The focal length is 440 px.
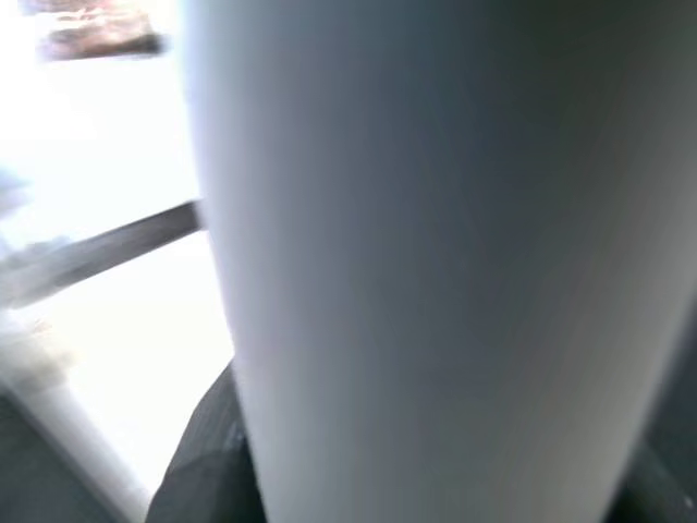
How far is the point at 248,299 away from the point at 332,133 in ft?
0.063

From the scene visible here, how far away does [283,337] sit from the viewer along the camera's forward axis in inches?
1.74

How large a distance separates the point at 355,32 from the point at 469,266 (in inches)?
0.79

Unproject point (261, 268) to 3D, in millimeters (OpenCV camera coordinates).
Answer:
(-8, 1, 42)

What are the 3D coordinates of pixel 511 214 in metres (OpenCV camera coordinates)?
(0.013, -0.003, 0.035)

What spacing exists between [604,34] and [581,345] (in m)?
0.026

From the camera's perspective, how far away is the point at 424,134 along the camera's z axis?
0.034 meters

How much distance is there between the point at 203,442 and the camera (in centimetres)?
5.4

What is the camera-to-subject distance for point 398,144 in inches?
1.35

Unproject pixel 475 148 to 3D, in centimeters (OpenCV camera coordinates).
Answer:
(0.9, -0.8, 3.4)

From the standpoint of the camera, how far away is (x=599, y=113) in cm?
3.3

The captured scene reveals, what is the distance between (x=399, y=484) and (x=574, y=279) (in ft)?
0.096

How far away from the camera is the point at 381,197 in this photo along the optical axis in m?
0.036

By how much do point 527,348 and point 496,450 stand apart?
0.013 meters

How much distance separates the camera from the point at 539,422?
4.4 cm

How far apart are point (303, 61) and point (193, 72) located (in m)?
0.011

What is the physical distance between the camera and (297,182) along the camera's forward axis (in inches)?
1.45

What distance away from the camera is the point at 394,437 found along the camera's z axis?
4.5 cm
